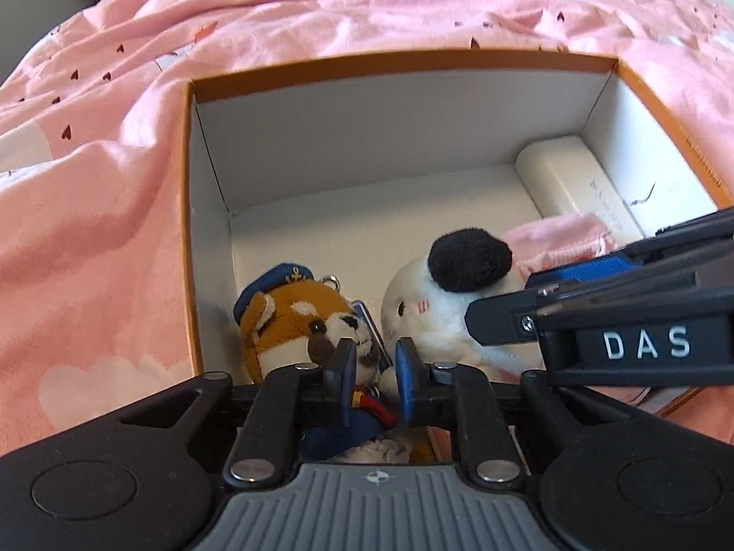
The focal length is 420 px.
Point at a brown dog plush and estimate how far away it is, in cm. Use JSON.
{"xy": [292, 318], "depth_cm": 18.3}
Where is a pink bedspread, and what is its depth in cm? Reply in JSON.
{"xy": [56, 300], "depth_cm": 18.8}
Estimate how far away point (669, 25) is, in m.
0.541
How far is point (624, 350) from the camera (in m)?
0.077
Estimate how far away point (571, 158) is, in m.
0.303
